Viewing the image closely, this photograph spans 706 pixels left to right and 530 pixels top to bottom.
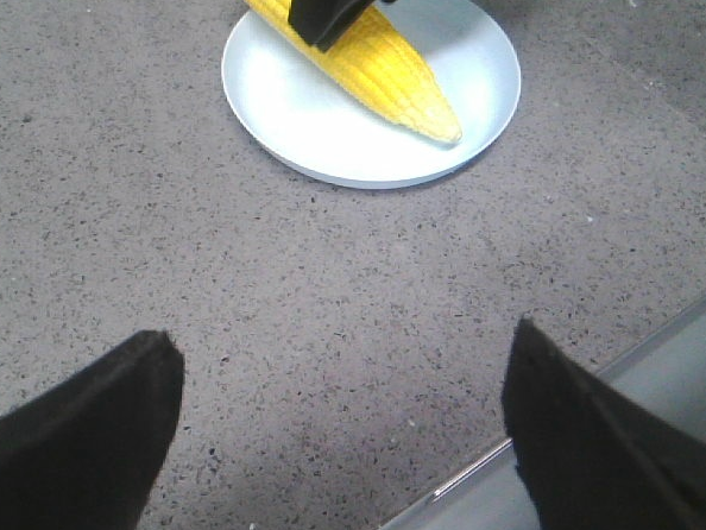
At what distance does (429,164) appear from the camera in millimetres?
337

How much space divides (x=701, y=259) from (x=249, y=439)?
254 millimetres

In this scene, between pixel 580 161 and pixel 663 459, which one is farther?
pixel 580 161

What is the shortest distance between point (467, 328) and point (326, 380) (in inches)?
2.95

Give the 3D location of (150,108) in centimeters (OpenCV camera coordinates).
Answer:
(-12.5, -9.7, 35.7)

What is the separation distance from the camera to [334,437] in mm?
264

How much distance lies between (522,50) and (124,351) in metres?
0.374

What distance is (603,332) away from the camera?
29.5 centimetres

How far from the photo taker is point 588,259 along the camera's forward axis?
0.316m

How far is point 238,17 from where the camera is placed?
0.404 metres

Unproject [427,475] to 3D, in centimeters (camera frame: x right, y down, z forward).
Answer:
(3.2, 9.1, 25.7)

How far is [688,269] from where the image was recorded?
316 mm

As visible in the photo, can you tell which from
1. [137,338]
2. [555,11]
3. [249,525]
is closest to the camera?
[137,338]

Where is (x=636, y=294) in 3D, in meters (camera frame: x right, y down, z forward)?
(0.146, 0.015, 0.307)

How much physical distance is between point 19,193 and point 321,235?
169 mm

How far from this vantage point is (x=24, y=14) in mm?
396

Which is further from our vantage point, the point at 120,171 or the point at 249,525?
the point at 120,171

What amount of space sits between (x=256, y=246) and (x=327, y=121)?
3.78 inches

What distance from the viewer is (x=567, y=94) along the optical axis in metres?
0.377

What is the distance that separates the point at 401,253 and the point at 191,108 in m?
0.162

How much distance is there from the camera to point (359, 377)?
27.8cm

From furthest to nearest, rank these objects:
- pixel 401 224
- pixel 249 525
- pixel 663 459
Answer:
pixel 401 224 → pixel 249 525 → pixel 663 459

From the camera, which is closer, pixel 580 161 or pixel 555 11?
pixel 580 161
